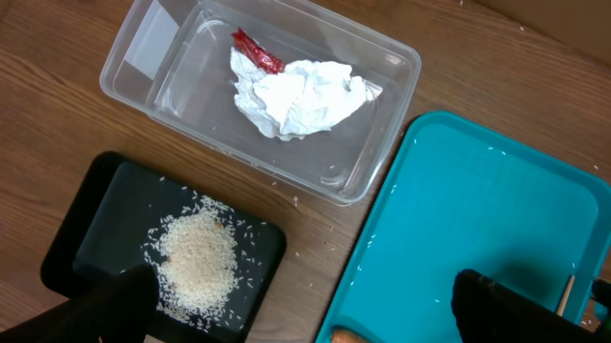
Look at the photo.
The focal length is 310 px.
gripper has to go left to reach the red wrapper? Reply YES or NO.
YES

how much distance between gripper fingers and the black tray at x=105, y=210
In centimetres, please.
~42.7 centimeters

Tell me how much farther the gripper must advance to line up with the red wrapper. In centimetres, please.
~35.4 centimeters

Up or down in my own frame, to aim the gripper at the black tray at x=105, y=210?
down

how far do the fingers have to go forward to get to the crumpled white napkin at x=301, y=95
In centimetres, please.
~32.2 centimeters

